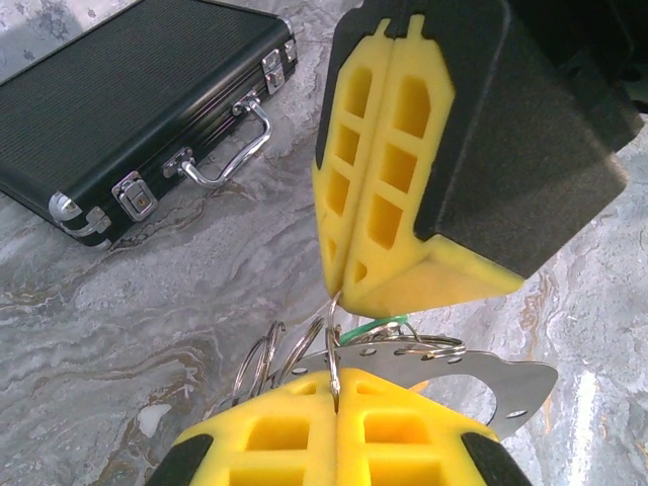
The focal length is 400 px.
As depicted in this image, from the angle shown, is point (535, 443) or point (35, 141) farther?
point (35, 141)

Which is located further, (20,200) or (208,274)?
(20,200)

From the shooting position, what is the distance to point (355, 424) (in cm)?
6.7

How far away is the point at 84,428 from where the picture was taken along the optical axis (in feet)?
0.840

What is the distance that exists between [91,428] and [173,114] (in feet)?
0.806

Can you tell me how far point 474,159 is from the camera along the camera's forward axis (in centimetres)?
6.3

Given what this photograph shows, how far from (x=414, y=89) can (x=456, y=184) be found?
2.2cm

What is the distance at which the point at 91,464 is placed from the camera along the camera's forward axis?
0.800 ft

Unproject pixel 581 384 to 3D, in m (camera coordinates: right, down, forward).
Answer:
(0.158, 0.088, 0.246)

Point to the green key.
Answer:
(354, 333)

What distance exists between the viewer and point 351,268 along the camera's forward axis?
94 mm

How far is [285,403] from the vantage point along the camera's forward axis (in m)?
0.074

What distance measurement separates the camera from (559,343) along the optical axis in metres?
0.261

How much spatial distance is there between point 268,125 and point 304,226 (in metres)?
0.126

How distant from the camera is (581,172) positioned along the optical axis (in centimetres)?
7.8

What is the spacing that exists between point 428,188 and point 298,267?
0.248m

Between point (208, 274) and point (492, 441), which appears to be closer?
point (492, 441)

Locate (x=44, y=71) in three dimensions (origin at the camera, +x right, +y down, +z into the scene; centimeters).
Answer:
(-28.1, -17.0, 38.8)
